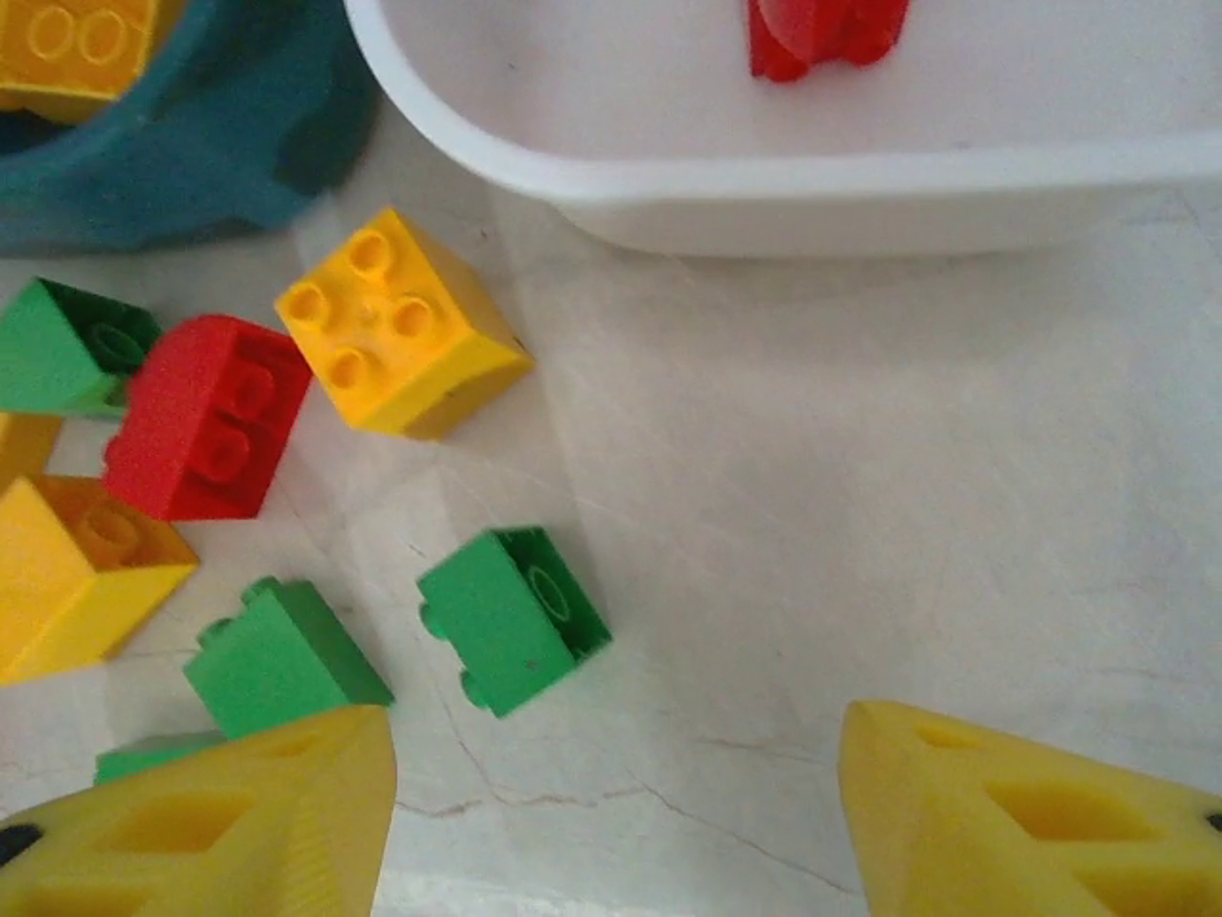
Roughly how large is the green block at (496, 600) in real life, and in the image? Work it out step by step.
Real size ≈ 3.1 cm
Opposite edges: (462, 548), (553, 685)
Size in the image = √((553 - 462)² + (685 - 548)²) = 164 px
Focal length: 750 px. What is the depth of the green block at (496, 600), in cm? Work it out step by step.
Depth = focal length × real size / size in the image = 750 × 3.1 / 164 = 14.2 cm
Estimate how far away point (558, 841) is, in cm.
16.9
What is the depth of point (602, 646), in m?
0.167
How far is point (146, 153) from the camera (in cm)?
13.8
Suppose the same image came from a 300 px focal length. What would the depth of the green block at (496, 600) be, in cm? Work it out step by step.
Depth = focal length × real size / size in the image = 300 × 3.1 / 164 = 5.7 cm
